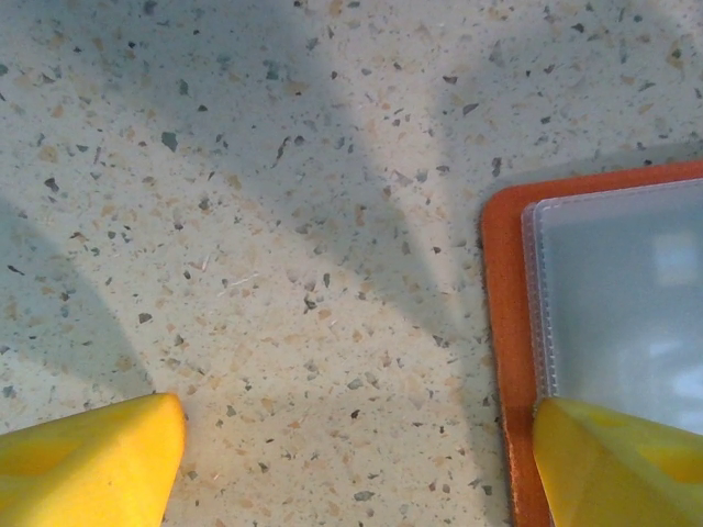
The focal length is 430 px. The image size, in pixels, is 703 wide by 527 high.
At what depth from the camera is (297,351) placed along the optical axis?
0.097 meters

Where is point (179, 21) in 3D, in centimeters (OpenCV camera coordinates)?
(-3.7, -5.3, 9.2)

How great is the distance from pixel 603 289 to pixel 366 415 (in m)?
0.061

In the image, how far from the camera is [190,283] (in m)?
0.096

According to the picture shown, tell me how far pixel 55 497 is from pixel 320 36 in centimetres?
9.5

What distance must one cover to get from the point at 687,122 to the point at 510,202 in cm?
4.5

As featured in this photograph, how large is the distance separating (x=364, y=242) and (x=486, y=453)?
0.058 meters

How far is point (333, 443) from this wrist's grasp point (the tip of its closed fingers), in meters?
0.011

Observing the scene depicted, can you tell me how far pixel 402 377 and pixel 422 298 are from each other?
1.9 centimetres

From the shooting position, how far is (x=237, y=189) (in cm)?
9.5

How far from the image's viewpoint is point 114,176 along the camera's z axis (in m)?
0.094

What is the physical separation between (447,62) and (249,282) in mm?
66

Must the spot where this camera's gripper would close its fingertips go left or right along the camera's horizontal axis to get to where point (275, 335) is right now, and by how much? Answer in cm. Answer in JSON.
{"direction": "left", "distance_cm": 1.9}

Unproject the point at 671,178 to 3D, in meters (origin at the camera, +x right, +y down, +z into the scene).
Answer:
(0.072, -0.019, 0.096)

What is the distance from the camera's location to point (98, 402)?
3.82 inches

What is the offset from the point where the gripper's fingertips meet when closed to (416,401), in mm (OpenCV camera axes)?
(14, -2, 6)

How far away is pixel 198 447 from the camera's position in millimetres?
98

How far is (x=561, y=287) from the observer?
0.318ft

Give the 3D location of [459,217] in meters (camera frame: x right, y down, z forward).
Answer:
(0.024, -0.010, 0.097)

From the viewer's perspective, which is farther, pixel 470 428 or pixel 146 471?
pixel 470 428

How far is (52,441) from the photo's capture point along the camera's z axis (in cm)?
7.0

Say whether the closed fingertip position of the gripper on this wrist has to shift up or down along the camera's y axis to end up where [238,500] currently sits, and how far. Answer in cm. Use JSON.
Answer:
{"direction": "down", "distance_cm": 2.1}

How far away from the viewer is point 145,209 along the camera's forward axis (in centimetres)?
9.5
